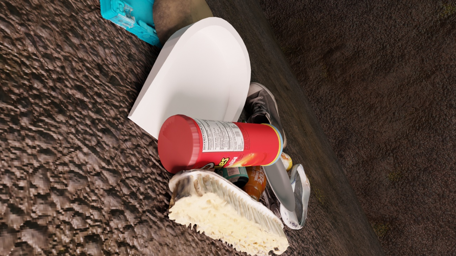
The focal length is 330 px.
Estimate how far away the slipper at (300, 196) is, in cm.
85.1
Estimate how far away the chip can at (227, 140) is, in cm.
54.1
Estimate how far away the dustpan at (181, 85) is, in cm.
57.6
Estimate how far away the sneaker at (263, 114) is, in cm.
94.9
